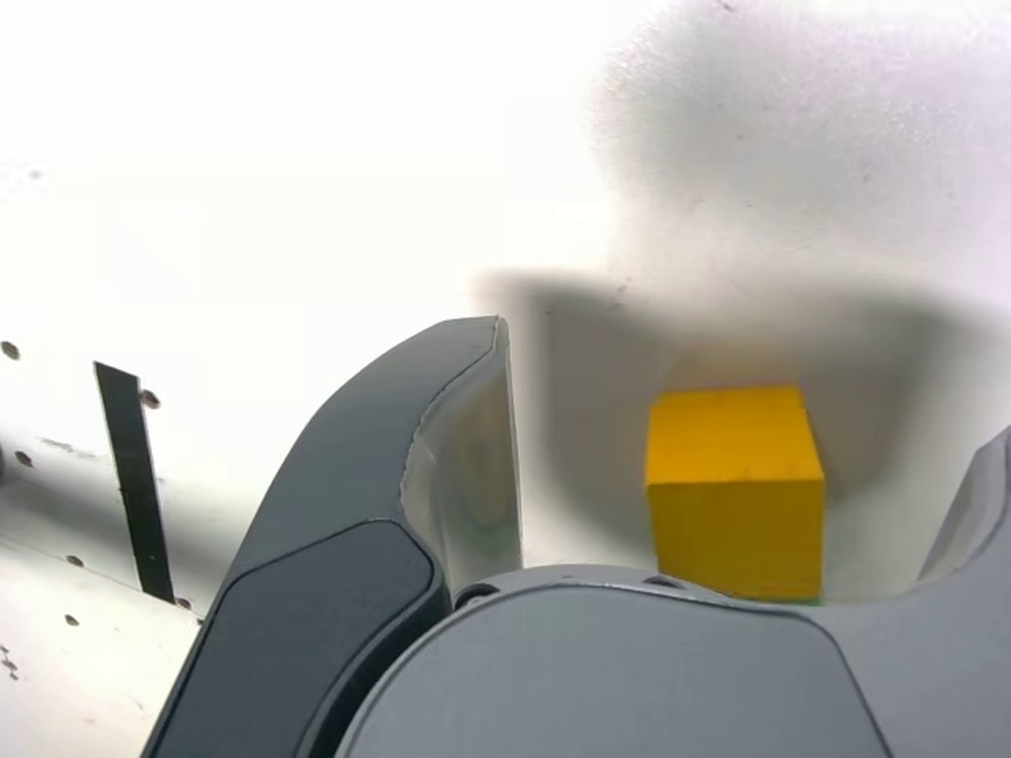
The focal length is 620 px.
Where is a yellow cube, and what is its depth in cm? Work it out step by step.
Position in the image: (738, 491)
Endpoints: (646, 494), (825, 494)
Apparent span = 825 - 646 = 179 px
Physical span ~ 4.1 cm
Depth = focal length * physical span / apparent span = 620 * 4.1 / 179 = 14.2 cm
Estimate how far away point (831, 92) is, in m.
0.133
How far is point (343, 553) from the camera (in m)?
0.072
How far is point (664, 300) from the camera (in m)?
0.167
